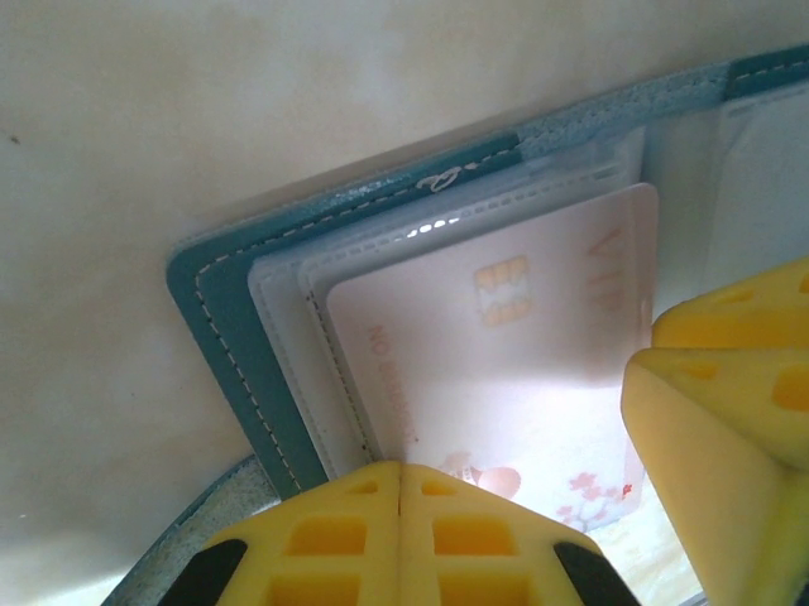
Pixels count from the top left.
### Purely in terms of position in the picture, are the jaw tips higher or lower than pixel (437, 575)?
higher

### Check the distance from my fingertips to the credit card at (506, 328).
1.4 inches

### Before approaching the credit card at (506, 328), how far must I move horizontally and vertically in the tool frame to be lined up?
0.7 inches right / 1.2 inches up

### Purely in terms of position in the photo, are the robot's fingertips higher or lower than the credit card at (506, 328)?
lower

